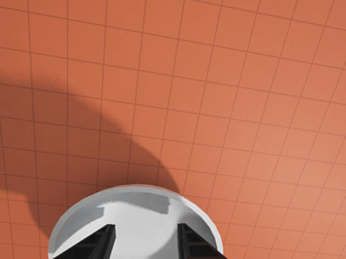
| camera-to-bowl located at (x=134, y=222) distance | 0.126m |
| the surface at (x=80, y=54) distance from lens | 0.099m |
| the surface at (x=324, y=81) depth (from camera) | 0.107m |
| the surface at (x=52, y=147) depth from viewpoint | 0.113m |
